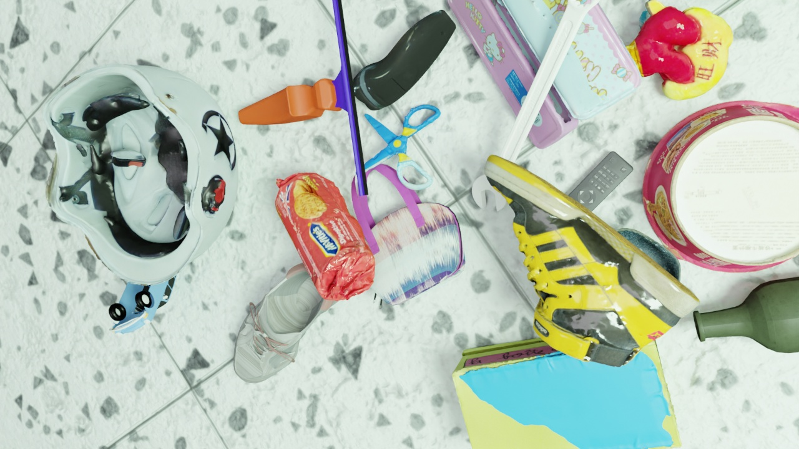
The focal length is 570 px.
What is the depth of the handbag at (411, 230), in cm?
69.3
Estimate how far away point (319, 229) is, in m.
0.644
